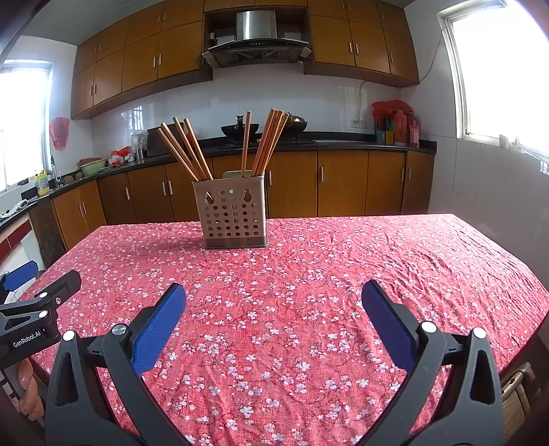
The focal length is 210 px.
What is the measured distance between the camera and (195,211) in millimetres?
1550

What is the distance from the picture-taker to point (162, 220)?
1562mm

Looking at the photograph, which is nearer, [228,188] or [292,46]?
[228,188]

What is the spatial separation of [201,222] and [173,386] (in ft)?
0.989

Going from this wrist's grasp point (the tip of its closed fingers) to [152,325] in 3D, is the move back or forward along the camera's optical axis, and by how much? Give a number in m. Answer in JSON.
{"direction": "back", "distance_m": 0.057}

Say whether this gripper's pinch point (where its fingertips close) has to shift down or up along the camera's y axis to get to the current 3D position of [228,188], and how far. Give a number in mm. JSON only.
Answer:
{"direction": "up", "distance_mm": 98}

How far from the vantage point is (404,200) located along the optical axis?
5.310 feet

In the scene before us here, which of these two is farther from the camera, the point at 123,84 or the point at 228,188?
the point at 123,84

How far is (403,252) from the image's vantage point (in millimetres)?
367

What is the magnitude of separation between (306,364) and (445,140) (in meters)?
2.013

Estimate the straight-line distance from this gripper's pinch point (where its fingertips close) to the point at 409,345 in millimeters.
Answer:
88

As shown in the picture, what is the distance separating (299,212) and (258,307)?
1379 mm

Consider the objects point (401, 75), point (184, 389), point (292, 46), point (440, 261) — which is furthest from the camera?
point (401, 75)

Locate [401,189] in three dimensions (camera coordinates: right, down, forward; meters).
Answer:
(1.097, -0.287, 1.576)

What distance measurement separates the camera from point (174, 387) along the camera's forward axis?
0.491 ft

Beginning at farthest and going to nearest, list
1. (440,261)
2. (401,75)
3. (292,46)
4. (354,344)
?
(401,75) > (292,46) > (440,261) > (354,344)

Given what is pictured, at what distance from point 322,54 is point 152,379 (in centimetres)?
200.3

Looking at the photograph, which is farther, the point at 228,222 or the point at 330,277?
the point at 228,222

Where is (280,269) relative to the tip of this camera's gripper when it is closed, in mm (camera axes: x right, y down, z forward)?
(10, 41, 219)

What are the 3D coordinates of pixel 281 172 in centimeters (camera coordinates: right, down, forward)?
(5.1, -35.8, 148.6)

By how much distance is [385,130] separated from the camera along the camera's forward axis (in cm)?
177.1

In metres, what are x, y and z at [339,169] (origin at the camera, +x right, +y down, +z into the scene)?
(0.486, -0.400, 1.497)

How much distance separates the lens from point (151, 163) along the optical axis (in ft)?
4.543

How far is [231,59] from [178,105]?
691mm

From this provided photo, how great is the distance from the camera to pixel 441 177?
143.1 cm

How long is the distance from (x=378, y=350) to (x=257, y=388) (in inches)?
5.42

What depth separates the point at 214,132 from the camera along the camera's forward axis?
1.845m
